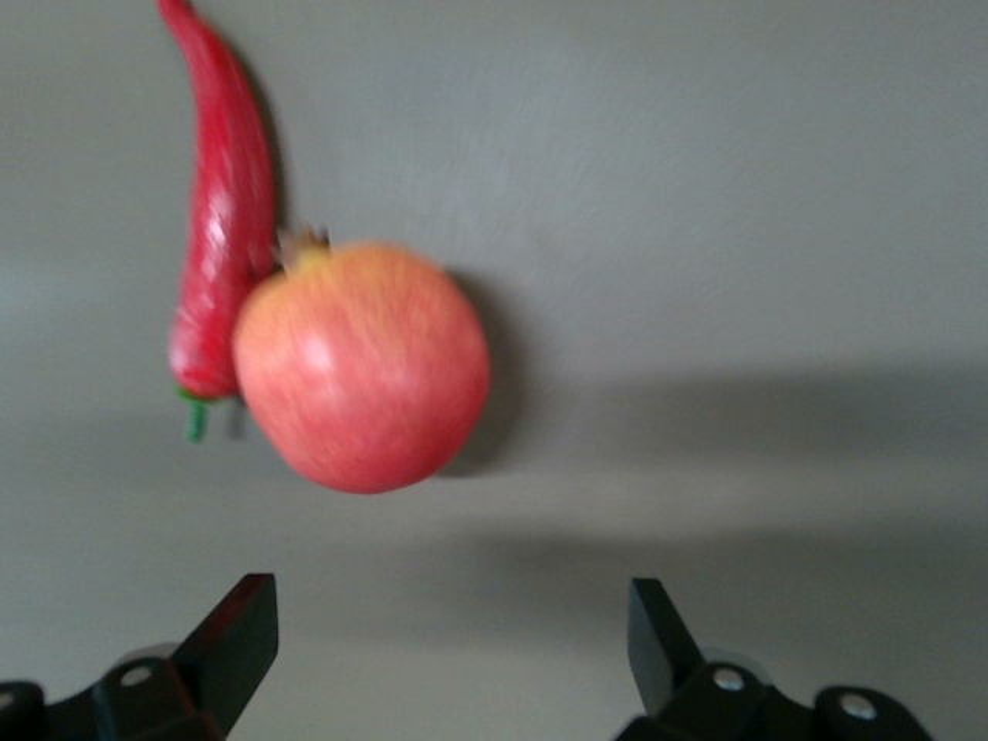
Input: need the TCP aimed at the pomegranate, camera frame up or down?
Output: Up.
Input: What lateral and vertical jog brings the TCP onto the line toward the chili pepper?
Output: Left: 8.5 cm, then up: 11.2 cm.
Input: Relative to the hand, does the pomegranate fall on the left or right?
Output: Left.
Input: Going 14 cm along the direction the fingers point: short of the chili pepper still? Yes or no?
Output: No.
